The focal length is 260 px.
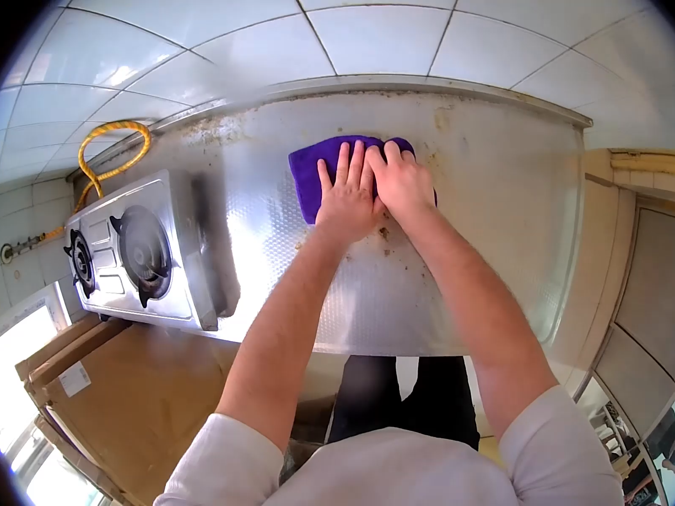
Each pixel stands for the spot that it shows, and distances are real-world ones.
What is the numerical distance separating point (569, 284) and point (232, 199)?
78.1 cm

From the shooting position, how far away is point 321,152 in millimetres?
437

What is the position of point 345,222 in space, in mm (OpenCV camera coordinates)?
(13, -48, 399)

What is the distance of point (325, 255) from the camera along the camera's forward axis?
35.3 centimetres

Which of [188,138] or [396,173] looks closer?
[396,173]

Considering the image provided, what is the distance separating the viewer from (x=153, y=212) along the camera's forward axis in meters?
0.436

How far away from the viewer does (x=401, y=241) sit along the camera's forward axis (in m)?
0.463

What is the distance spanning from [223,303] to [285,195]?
0.310m

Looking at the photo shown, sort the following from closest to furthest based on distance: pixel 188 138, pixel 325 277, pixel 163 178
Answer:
pixel 325 277, pixel 163 178, pixel 188 138

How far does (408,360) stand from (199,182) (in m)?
0.931

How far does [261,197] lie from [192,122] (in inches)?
10.23

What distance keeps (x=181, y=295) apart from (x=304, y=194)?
33.9 centimetres

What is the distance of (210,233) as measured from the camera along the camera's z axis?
0.532 metres

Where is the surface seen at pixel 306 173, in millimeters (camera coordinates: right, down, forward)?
(-56, -142, 449)

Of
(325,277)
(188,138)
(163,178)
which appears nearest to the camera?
(325,277)

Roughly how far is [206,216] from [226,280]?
0.153 m

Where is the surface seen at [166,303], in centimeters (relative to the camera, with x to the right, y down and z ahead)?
(-40.3, 11.1, 50.4)

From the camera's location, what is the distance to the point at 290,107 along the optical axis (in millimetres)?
431

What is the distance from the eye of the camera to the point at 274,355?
0.833 feet

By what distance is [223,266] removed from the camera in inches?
21.55

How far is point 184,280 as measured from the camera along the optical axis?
47.5cm
